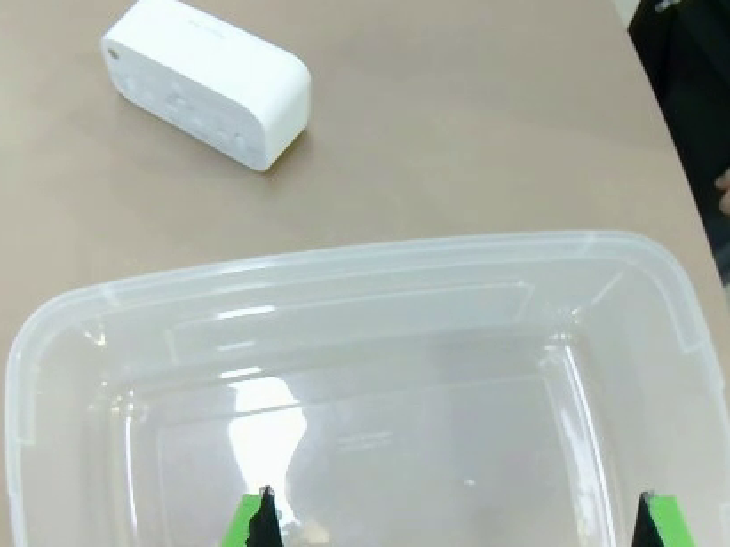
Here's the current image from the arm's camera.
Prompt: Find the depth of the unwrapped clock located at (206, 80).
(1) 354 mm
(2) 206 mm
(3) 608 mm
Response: (1) 354 mm

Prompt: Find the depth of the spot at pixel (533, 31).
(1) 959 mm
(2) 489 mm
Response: (2) 489 mm

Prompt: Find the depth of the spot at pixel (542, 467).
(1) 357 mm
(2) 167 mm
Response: (1) 357 mm

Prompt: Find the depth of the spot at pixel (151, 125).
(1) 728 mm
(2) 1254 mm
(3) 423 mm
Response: (3) 423 mm

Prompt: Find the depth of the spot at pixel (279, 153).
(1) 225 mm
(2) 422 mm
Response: (2) 422 mm

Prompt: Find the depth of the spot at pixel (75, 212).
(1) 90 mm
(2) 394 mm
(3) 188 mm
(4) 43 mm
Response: (2) 394 mm

